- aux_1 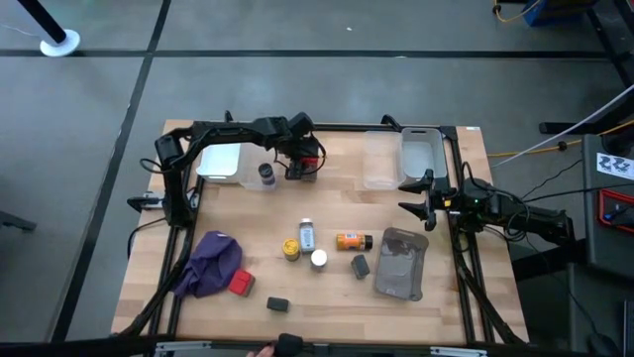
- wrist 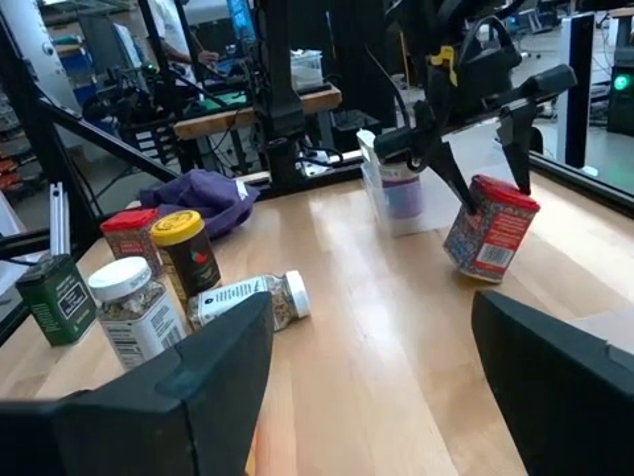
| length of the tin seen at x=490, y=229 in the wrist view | 9.5 cm |
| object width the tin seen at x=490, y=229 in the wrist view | 6.5 cm |
